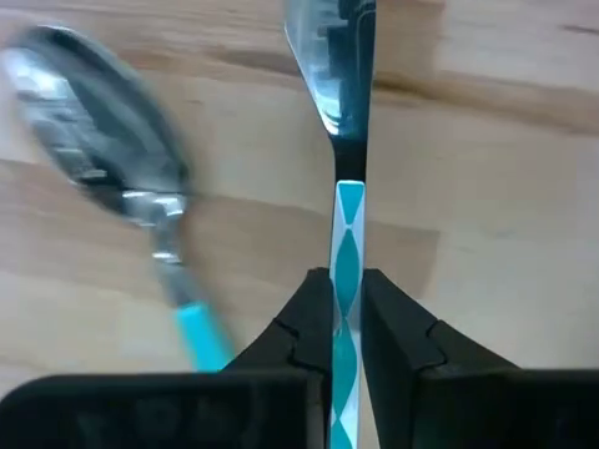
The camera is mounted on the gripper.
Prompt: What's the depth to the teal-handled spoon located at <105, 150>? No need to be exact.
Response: 11 cm

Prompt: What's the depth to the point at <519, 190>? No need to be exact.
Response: 11 cm

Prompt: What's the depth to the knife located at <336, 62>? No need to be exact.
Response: 10 cm

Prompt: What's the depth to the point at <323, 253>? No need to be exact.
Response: 13 cm

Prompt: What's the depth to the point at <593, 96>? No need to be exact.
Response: 10 cm

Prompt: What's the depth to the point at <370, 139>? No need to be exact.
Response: 11 cm

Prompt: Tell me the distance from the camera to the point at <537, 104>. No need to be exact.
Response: 10 cm

